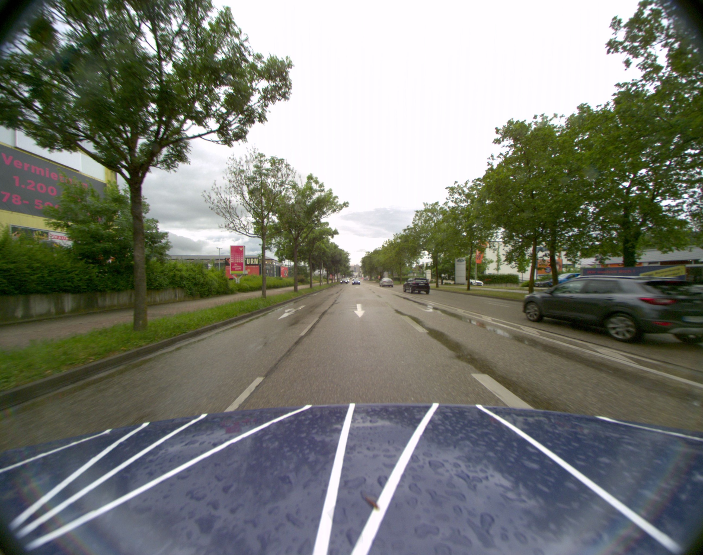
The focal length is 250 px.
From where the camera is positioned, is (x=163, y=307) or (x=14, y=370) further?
(x=163, y=307)

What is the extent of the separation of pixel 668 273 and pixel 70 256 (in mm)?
26254

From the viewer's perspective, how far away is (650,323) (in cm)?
494

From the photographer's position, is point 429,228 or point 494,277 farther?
point 494,277

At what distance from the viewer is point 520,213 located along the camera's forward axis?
55.6 feet

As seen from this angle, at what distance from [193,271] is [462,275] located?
38450mm

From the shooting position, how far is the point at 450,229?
103 ft

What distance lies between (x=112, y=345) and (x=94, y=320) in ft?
18.9

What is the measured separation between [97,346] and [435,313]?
10.9 meters

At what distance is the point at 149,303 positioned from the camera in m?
13.6

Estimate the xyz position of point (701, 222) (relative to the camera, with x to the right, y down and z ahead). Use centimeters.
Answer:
(2053, -340, 1452)

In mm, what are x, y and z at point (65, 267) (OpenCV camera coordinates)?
(-11152, -508, 9566)

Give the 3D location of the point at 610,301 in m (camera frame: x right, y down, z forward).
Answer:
(6.23, 0.51, 5.97)

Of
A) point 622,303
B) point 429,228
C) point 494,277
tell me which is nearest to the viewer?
point 622,303

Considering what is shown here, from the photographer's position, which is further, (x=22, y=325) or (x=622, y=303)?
(x=22, y=325)

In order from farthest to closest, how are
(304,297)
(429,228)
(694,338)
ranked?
(429,228) → (304,297) → (694,338)

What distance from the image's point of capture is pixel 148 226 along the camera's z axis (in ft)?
41.8

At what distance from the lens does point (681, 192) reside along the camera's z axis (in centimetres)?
1337

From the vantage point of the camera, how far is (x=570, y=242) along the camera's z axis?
21.6m

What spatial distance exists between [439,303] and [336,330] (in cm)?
892

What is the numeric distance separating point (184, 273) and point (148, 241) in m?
3.99

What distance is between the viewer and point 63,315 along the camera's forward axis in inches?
379

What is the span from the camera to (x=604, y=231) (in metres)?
19.6
